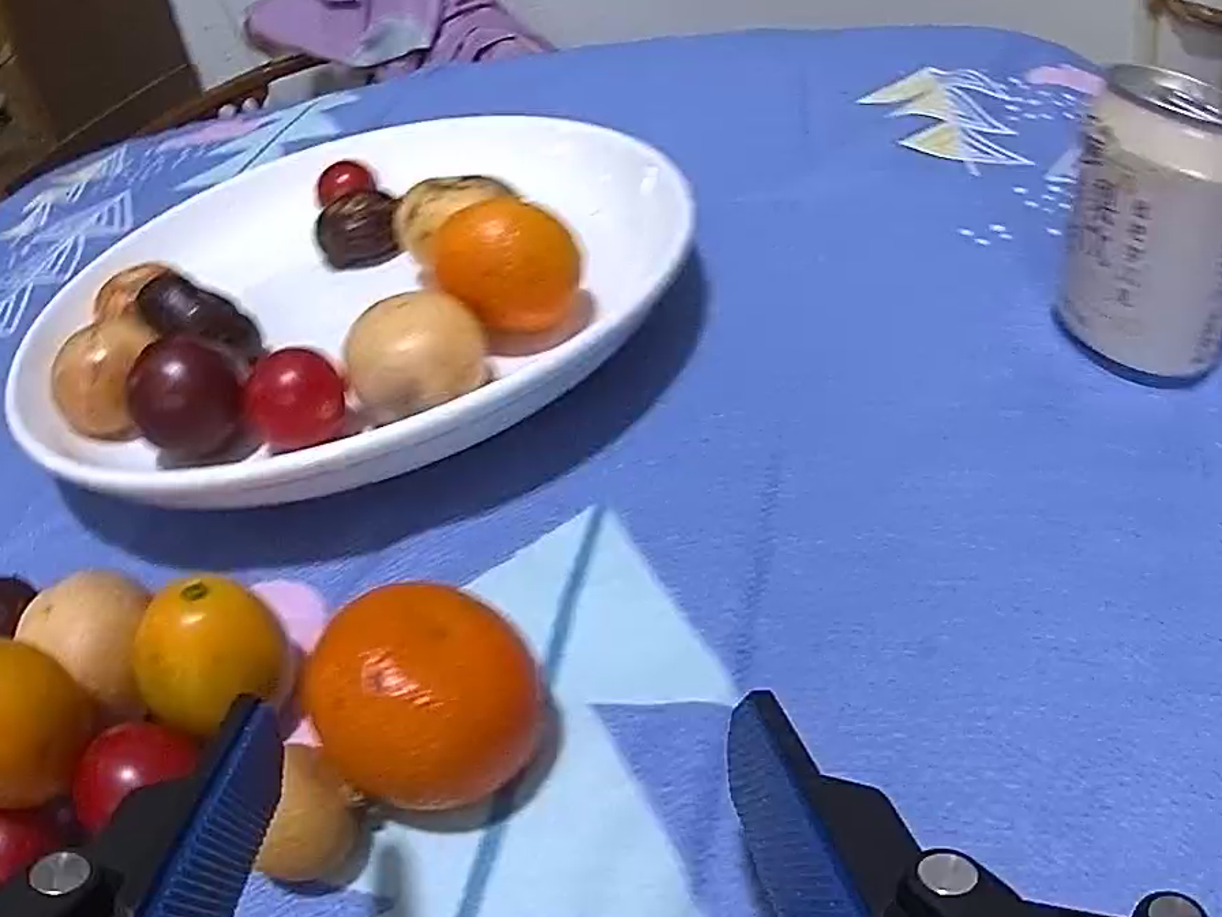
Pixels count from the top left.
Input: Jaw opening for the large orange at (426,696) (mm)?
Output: Approximately 43mm.
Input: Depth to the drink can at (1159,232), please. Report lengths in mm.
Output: Depth: 180mm.
